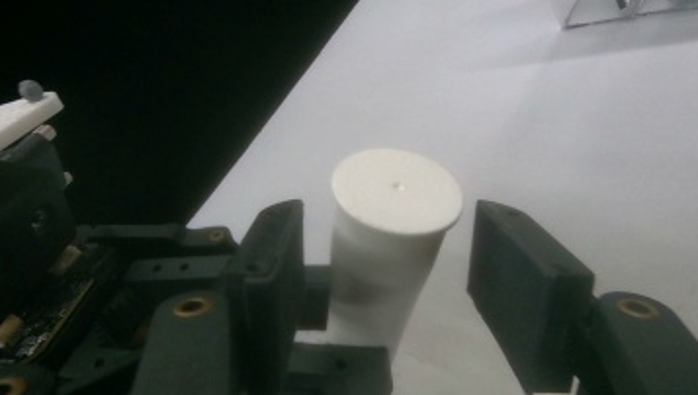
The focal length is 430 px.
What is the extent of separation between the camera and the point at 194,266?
14.5 cm

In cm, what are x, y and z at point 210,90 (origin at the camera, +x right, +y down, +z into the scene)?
(-33.9, -26.0, 104.0)

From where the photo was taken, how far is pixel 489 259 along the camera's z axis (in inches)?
3.60

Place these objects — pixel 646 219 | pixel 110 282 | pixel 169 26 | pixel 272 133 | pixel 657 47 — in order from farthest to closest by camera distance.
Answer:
pixel 169 26
pixel 272 133
pixel 657 47
pixel 646 219
pixel 110 282

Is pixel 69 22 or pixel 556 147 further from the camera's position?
pixel 69 22

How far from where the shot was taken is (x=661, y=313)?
6.5cm

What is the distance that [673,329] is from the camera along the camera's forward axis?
61mm

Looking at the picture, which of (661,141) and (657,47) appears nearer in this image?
(661,141)

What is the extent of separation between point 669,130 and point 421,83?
7.29 inches

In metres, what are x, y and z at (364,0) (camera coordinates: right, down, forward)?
(0.020, -0.250, 0.542)

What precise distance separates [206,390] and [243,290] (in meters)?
0.02

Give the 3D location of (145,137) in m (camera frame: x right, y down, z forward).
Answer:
(-0.460, -0.134, 0.960)

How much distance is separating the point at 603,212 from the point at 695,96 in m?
0.07

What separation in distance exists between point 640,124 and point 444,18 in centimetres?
22.7

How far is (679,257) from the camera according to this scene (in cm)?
15.3

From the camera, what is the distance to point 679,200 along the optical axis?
0.17m

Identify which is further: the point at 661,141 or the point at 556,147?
the point at 556,147

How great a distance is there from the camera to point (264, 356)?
7.2cm

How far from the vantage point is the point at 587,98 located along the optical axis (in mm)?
225

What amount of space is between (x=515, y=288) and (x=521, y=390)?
102 mm

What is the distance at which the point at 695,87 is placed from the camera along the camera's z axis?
190 millimetres

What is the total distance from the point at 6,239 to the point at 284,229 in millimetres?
96

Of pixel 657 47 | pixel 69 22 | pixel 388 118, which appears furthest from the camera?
pixel 69 22
